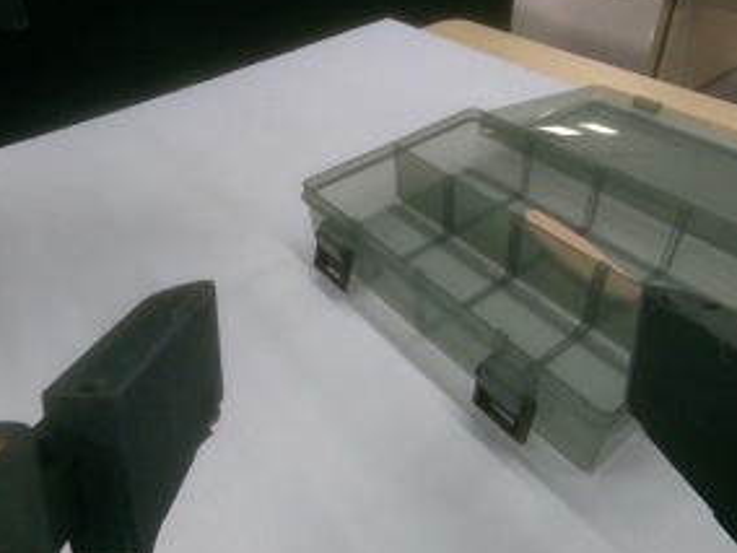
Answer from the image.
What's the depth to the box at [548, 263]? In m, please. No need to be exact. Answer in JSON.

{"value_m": 0.27}

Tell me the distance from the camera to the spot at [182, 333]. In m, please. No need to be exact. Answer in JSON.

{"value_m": 0.07}

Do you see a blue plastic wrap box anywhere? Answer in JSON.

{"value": false}

